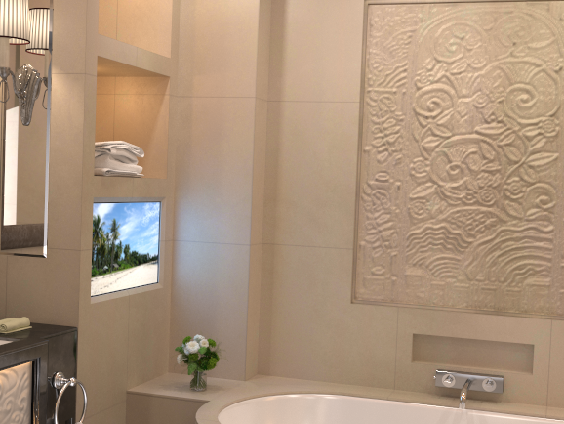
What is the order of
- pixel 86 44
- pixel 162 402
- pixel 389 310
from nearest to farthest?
pixel 86 44 → pixel 162 402 → pixel 389 310

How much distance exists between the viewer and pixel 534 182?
356 cm

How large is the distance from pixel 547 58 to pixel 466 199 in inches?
26.2

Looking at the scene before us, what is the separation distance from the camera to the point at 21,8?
3057 millimetres

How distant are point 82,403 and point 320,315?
113 centimetres

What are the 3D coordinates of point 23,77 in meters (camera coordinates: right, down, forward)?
(-0.94, -0.49, 3.21)

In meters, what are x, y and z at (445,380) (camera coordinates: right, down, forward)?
(0.68, 0.70, 3.58)

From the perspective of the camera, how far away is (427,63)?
3693 millimetres

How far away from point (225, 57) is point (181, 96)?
0.27 metres

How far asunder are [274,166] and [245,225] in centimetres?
31

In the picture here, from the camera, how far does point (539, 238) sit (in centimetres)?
356

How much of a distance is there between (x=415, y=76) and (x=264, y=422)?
1592mm

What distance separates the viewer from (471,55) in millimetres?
3631

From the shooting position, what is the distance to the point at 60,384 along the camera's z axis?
10.0 feet

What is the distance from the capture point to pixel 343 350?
3807 mm

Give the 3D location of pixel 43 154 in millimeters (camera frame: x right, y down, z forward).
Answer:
(-877, -209, 3216)

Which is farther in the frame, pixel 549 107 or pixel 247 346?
pixel 247 346

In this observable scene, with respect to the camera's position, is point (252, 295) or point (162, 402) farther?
point (252, 295)

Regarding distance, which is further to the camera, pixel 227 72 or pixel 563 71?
pixel 227 72

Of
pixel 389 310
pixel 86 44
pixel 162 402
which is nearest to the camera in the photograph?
pixel 86 44

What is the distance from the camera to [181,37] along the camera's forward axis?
3.87 metres

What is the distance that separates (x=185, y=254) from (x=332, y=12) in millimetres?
1247

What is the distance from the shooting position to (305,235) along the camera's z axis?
3854mm
